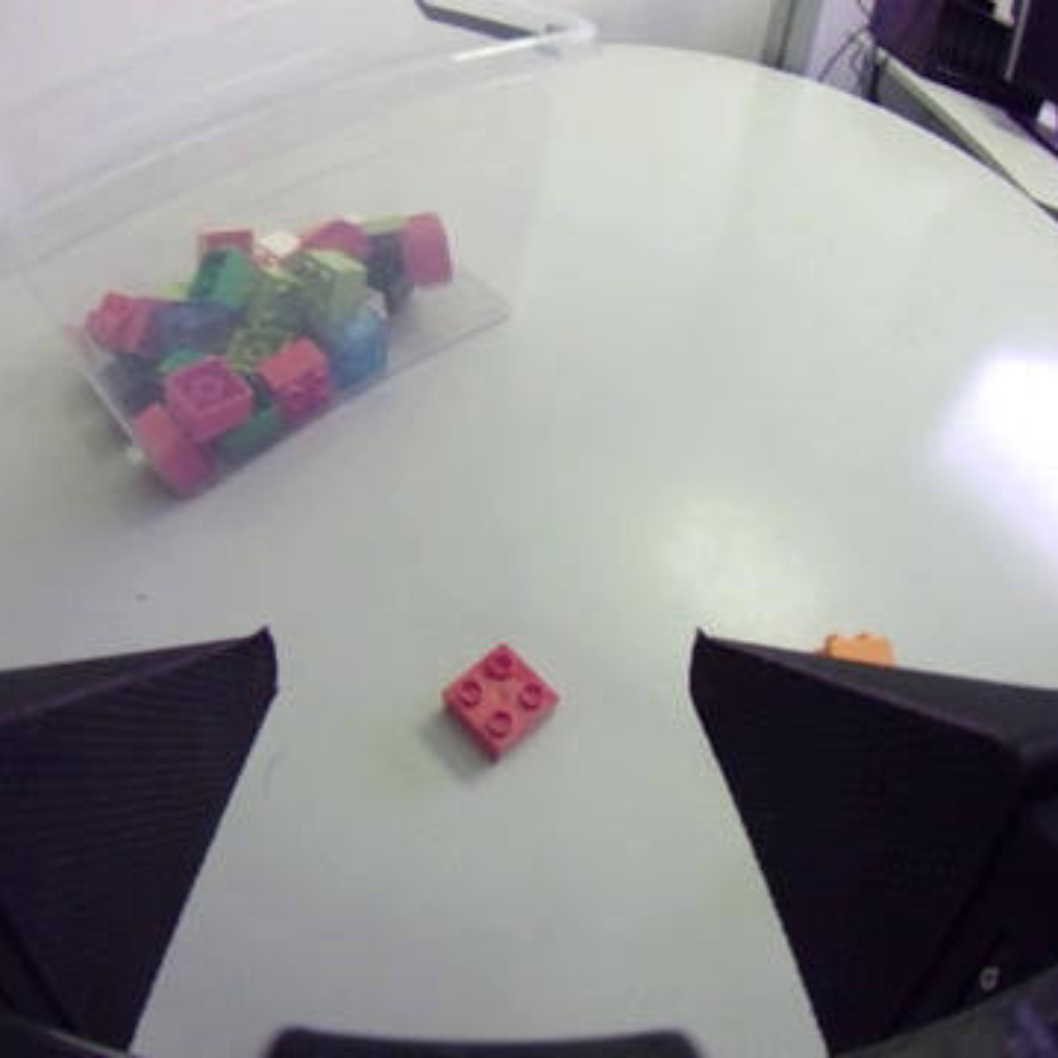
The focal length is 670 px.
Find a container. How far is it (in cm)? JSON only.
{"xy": [13, 148], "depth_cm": 25.1}
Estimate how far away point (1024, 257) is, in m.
0.510
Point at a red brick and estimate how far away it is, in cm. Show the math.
Position in the image: (501, 700)
Edges: (465, 731), (530, 667)
Size in pixels = √((530 - 465)² + (731 - 667)²) = 91 px
True size ≈ 3.4 cm
Depth = focal length × true size / size in pixels = 670 × 3.4 / 91 = 25.0 cm
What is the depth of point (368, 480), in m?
0.319
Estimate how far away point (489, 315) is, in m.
0.381
